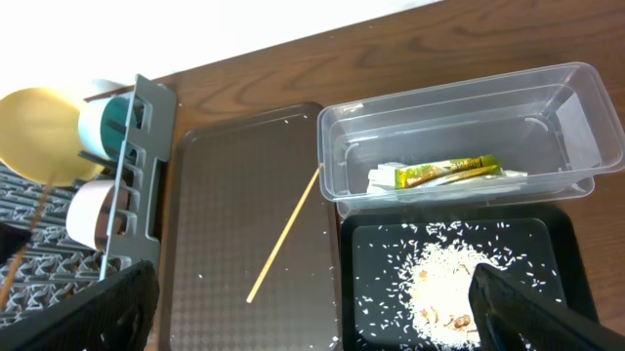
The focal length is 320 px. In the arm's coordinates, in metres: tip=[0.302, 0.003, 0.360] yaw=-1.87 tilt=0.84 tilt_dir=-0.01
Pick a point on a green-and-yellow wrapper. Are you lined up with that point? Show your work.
Green-and-yellow wrapper: at (413, 175)
Where the gripper would land if it went straight down: (395, 295)
Gap right in the picture ≈ 0.039 m
Gap up in the picture ≈ 0.150 m
Picture right, in the arm's axes = (cos(yaw), sin(yaw)) = (cos(-1.87), sin(-1.87)) = (-0.295, -0.956)
Picture up, in the arm's axes = (-sin(yaw), cos(yaw)) = (0.956, -0.295)
Move = gap right * picture right + gap up * picture up = 0.039 * (-0.295, -0.956) + 0.150 * (0.956, -0.295) = (0.132, -0.082) m
Target = tip + move = (0.302, 0.003) + (0.132, -0.082) = (0.434, -0.079) m
Distance to move = sqrt(0.132^2 + (-0.082)^2) = 0.155 m
Lined up (within 0.02 m)? 0.155 >= 0.02, so no
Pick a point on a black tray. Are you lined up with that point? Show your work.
Black tray: at (539, 219)
Where the gripper would land if it went straight down: (395, 295)
Gap right in the picture ≈ 0.184 m
Gap up in the picture ≈ 0.088 m
Picture right, in the arm's axes = (cos(yaw), sin(yaw)) = (cos(-1.87), sin(-1.87)) = (-0.295, -0.956)
Picture up, in the arm's axes = (-sin(yaw), cos(yaw)) = (0.956, -0.295)
Move = gap right * picture right + gap up * picture up = 0.184 * (-0.295, -0.956) + 0.088 * (0.956, -0.295) = (0.030, -0.202) m
Target = tip + move = (0.302, 0.003) + (0.030, -0.202) = (0.332, -0.199) m
Distance to move = sqrt(0.030^2 + (-0.202)^2) = 0.204 m
Lined up (within 0.02 m)? 0.204 >= 0.02, so no
